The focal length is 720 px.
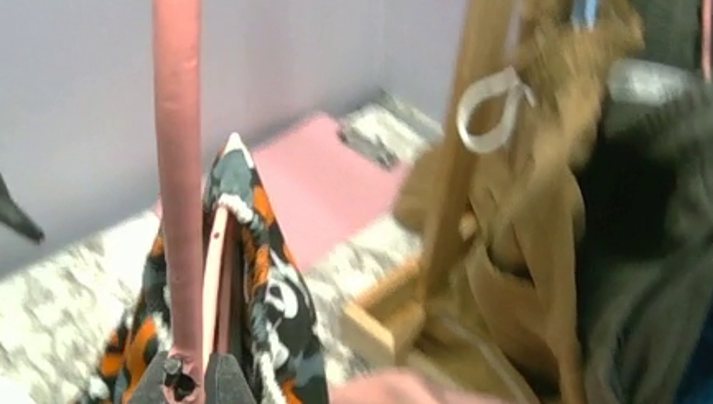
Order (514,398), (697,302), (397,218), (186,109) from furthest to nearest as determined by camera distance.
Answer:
1. (397,218)
2. (514,398)
3. (697,302)
4. (186,109)

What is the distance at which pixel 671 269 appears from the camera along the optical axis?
1.300 ft

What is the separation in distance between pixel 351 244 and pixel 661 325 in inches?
20.11

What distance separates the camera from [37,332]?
2.518ft

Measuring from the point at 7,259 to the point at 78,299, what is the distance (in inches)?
5.60

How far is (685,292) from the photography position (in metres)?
0.391

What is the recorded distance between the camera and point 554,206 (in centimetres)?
44.5

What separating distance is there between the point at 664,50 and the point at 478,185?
28.0cm

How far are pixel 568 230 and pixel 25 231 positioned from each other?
325 millimetres

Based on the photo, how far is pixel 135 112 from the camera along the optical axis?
87.9 centimetres

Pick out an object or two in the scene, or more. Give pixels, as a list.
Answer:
- pink wire (180,124)
- shorts (267,289)

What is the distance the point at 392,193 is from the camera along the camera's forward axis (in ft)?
3.160

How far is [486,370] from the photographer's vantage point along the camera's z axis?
67.8 cm

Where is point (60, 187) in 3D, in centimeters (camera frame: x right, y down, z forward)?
(-37.2, -2.1, 85.7)

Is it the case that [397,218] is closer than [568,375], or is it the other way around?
[568,375]

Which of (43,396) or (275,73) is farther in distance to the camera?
(275,73)

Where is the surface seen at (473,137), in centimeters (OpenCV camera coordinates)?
(8.7, -4.8, 58.5)

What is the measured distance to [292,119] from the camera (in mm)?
1073
